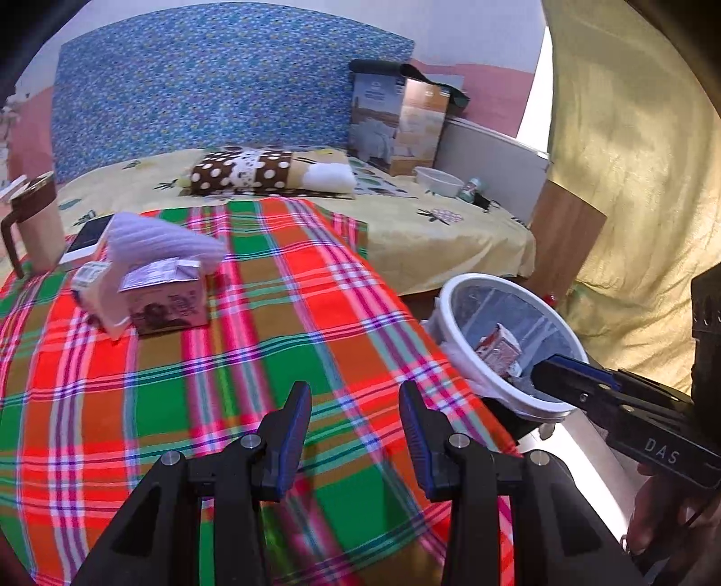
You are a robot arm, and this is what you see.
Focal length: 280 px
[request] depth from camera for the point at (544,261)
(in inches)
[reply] 36.8 inches
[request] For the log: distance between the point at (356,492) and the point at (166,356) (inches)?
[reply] 6.8 inches
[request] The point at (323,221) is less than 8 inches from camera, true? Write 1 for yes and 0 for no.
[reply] 0
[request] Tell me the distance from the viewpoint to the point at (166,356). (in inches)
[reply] 7.1 inches
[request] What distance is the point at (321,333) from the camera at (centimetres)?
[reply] 23.3 centimetres
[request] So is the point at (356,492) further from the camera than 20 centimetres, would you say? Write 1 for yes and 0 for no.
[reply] 0
